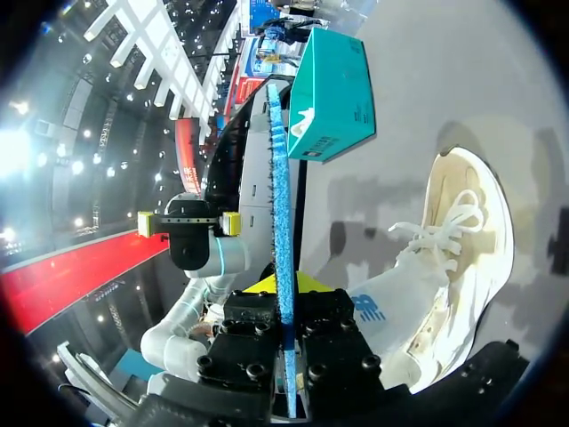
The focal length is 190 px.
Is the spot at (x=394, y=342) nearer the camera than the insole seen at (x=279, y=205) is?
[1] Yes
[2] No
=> 2
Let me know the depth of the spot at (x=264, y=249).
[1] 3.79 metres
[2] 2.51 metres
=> 2
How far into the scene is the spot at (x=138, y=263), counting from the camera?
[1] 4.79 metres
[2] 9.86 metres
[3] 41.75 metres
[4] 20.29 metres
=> 1
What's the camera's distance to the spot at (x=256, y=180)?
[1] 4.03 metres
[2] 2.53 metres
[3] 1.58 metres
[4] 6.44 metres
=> 2
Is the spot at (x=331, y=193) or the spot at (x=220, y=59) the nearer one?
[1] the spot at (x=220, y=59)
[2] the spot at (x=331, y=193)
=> 2
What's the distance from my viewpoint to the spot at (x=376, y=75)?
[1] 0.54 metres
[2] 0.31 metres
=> 2
